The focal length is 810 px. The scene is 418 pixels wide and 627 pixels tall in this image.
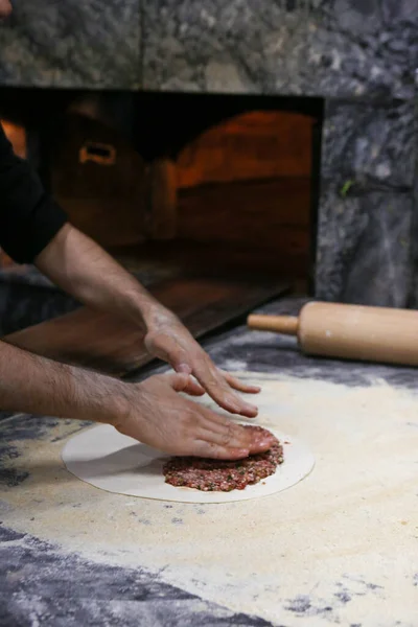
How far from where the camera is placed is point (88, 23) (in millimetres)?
3223

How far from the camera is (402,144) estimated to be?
3111 mm

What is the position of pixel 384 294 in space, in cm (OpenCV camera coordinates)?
(70, -8, 326)

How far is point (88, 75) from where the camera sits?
3279 millimetres

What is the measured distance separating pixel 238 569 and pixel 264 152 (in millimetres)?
6119

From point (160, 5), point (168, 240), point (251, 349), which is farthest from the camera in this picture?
point (168, 240)

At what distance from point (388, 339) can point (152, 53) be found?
1586 millimetres

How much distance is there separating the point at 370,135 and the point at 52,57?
1.31m

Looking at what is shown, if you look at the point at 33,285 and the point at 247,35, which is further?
the point at 33,285

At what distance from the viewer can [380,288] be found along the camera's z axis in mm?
3260

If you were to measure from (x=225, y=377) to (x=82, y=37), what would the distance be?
1817 mm

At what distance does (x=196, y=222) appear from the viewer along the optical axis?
532 cm

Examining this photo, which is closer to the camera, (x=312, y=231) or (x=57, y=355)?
(x=57, y=355)

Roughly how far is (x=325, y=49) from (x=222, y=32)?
0.41m

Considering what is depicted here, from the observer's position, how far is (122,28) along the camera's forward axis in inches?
127

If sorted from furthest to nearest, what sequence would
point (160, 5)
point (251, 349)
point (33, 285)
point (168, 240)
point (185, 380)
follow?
point (168, 240)
point (33, 285)
point (160, 5)
point (251, 349)
point (185, 380)

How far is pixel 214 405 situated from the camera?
7.07 feet

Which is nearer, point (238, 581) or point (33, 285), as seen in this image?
point (238, 581)

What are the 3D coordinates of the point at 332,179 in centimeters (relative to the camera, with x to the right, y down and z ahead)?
(49, -53, 322)

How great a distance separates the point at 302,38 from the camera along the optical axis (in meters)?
3.07

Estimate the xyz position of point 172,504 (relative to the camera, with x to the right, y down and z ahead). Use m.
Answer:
(-0.07, 0.37, 1.58)

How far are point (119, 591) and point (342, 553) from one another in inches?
15.5

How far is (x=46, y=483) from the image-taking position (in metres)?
1.66
